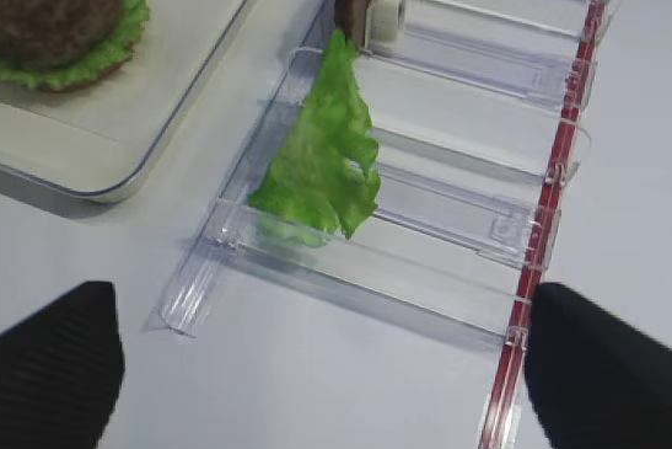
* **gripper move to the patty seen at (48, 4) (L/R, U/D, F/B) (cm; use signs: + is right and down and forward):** -17.2, -3.6, +28.8
